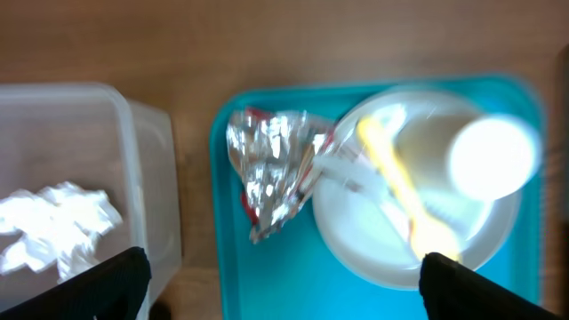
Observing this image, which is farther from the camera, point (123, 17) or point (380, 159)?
point (123, 17)

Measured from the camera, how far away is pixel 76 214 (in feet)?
0.857

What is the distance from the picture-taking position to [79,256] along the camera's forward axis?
0.866 feet

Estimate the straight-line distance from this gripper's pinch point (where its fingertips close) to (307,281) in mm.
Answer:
221

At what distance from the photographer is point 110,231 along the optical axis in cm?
30.4

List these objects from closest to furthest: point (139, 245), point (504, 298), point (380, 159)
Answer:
point (504, 298) → point (139, 245) → point (380, 159)

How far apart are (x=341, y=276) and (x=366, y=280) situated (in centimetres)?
2.6

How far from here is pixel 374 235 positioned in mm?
282

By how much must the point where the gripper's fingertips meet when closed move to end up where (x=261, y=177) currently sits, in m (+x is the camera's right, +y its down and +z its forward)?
(-0.020, -0.019, 0.157)

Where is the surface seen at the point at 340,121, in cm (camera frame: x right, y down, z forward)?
(5.1, -3.6, 26.6)

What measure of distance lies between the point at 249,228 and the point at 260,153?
84 millimetres

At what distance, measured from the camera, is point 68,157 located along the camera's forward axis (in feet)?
0.978

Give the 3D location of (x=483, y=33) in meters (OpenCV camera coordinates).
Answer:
(0.184, -0.119, 0.265)

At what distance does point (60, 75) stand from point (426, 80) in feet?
1.180

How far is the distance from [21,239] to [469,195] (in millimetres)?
370

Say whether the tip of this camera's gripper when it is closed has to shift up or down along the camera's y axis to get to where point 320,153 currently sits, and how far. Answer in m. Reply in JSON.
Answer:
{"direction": "up", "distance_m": 0.040}

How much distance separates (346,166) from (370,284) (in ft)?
0.426

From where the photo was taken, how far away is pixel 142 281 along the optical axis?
9.2 cm

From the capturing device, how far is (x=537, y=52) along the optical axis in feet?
0.868

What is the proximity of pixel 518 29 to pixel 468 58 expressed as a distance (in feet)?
0.166

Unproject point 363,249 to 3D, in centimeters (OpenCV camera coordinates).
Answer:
(7.6, 8.6, 28.2)

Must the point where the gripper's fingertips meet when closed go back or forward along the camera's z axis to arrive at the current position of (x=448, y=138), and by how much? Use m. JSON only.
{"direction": "forward", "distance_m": 0.101}

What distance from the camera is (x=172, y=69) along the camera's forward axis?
0.932 ft

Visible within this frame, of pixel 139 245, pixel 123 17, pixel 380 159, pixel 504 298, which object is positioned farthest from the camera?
pixel 123 17

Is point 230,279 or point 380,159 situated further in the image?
point 230,279

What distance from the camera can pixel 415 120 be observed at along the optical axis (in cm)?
26.8

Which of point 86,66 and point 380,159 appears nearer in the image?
point 380,159
